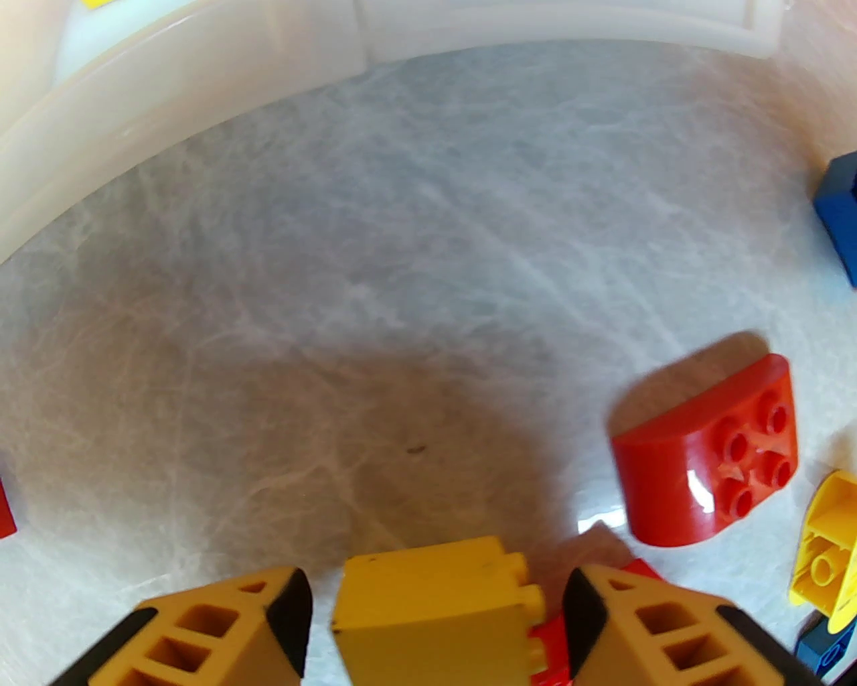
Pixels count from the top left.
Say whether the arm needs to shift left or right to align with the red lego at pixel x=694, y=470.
right
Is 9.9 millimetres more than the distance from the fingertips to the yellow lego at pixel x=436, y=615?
No
